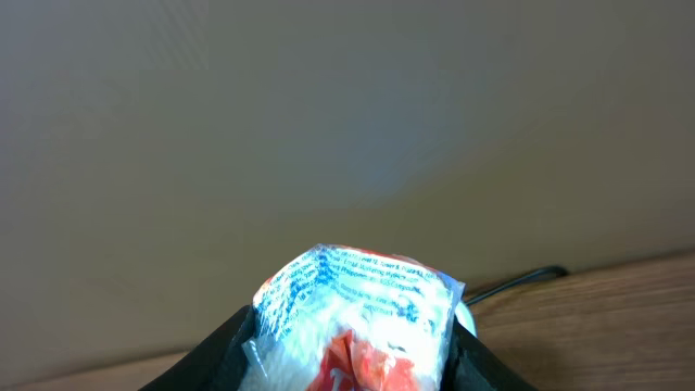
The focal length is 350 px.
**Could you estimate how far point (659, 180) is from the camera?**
23.6 cm

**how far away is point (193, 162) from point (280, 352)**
21.2 cm

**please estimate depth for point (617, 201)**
24.7 cm

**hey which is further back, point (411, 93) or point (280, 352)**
point (411, 93)

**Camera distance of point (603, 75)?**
20.1 cm

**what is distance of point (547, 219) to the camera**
26.1 cm

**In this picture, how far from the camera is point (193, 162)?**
25.6 cm

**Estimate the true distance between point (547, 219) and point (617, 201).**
4.6 cm

